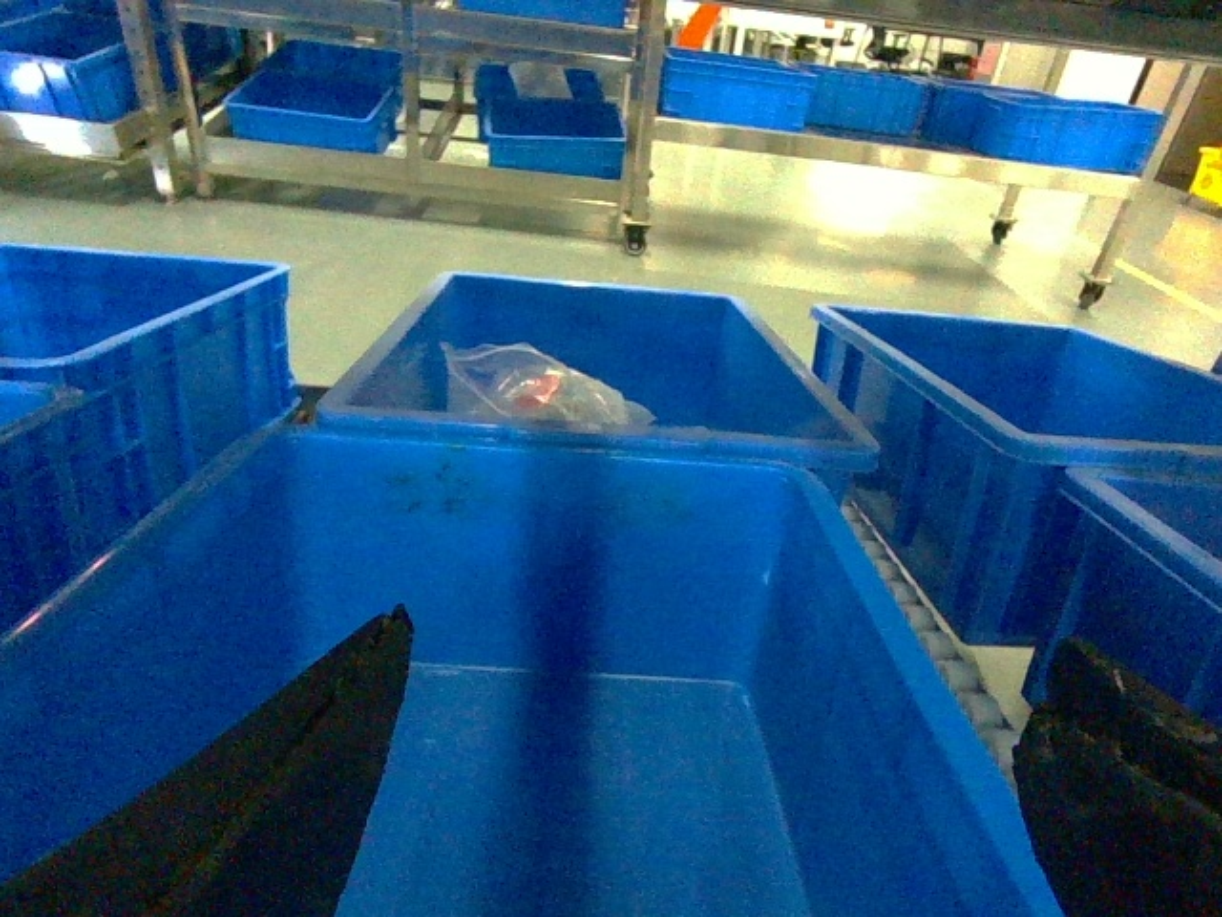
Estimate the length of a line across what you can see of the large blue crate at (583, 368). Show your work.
Actual span ≈ 35.5 cm
Opposite edges: (378, 340), (836, 403)
Span in the image = √((836 - 378)² + (403 - 340)²) = 462 px
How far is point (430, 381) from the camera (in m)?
0.699
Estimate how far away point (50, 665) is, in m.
0.260
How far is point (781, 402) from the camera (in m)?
0.654
